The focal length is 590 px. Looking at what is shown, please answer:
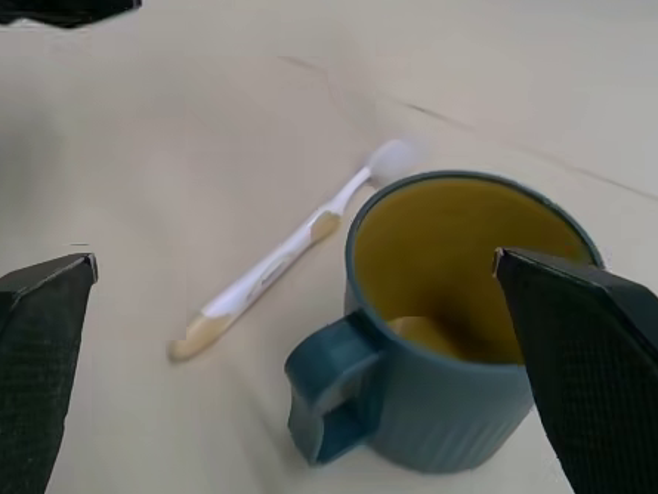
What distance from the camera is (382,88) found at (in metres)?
0.399

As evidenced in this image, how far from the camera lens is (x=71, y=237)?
308 mm

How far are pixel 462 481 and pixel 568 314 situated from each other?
0.169 metres

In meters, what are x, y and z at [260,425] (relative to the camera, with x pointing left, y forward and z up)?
(0.029, 0.247, -0.074)

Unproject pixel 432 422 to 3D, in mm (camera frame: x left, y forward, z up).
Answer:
(-33, 196, -57)

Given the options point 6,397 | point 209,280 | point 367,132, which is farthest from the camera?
point 367,132

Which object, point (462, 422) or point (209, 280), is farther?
point (209, 280)

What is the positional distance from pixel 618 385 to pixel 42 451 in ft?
0.241

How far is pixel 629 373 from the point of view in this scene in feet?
0.234

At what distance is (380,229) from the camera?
0.687 feet

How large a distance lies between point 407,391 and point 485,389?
24mm

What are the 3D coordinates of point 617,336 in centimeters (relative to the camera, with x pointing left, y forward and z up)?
(-3.4, 7.3, -1.1)

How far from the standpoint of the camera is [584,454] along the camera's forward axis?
81 mm

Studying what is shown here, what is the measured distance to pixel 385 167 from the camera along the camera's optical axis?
1.133ft

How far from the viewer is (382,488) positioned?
0.756 ft

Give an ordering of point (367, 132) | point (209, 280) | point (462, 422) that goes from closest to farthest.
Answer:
1. point (462, 422)
2. point (209, 280)
3. point (367, 132)

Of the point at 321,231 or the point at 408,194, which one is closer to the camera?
the point at 408,194

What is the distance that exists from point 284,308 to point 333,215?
63 mm

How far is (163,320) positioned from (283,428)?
0.080 metres

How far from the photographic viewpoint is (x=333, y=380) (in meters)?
0.176

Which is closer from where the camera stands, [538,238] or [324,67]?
[538,238]

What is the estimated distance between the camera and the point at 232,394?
0.255m
